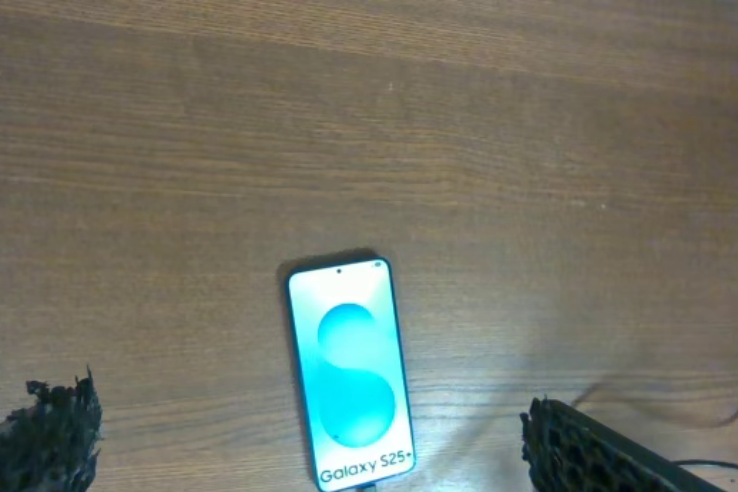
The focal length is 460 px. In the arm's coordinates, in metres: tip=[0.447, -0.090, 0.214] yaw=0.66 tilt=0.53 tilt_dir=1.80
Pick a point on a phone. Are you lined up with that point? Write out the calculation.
Phone: pixel (341, 294)
Where the gripper would land: (239, 315)
Gap right in the image ≈ 0.069 m
Gap up in the image ≈ 0.014 m
Image right, in the arm's axes = (cos(yaw), sin(yaw)) = (cos(0.66), sin(0.66)) = (0.790, 0.613)
Image up, in the arm's axes = (-sin(yaw), cos(yaw)) = (-0.613, 0.790)
Move = gap right · image right + gap up · image up = 0.069 · (0.790, 0.613) + 0.014 · (-0.613, 0.790) = (0.046, 0.053) m
Goal = tip + move = (0.447, -0.090) + (0.046, 0.053) = (0.493, -0.037) m
Distance to move = √(0.046² + 0.053²) = 0.070 m
Lined up (within 0.02 m)? 0.070 ≥ 0.02, so no
